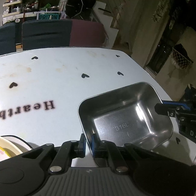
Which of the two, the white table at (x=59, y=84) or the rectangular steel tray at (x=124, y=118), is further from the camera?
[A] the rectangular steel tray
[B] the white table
[B]
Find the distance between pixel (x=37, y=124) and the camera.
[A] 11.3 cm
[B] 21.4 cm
[B]
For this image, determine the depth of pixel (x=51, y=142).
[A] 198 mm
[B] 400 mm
[A]
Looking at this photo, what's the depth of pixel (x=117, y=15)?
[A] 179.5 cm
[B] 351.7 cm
[A]
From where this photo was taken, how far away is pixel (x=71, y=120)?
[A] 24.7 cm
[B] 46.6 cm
[A]
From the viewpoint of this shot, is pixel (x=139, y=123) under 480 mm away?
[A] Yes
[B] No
[A]
